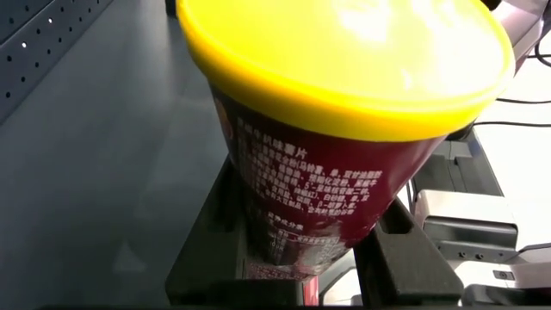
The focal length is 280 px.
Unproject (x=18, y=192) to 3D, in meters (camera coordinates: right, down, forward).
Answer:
(-0.209, 0.026, 0.231)

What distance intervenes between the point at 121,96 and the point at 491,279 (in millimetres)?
522

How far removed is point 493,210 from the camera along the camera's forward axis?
0.44 metres

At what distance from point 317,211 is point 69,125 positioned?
12.14 inches

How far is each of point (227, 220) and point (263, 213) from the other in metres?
0.02

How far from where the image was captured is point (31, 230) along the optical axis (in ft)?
0.71

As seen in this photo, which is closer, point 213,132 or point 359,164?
point 359,164

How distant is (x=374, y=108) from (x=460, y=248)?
1.608 ft

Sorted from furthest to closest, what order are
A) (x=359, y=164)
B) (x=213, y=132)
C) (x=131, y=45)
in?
(x=131, y=45) > (x=213, y=132) > (x=359, y=164)

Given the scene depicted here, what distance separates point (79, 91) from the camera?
1.021ft

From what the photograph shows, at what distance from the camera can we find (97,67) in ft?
1.11

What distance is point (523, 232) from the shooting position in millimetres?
459

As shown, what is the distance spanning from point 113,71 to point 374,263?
364mm

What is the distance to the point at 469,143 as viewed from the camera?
1.691 ft

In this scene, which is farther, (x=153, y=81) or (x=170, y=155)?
(x=153, y=81)

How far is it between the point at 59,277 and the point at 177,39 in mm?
316

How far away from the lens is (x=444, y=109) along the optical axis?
0.04 metres

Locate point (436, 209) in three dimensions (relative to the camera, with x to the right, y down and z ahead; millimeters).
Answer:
(258, 78, 445)

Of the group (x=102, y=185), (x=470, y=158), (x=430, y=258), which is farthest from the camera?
(x=470, y=158)

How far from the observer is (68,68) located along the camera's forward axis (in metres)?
0.33

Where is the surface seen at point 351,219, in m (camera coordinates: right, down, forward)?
(0.019, 0.014, 0.067)

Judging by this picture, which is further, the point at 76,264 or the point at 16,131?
the point at 16,131

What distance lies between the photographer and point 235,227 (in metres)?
0.08
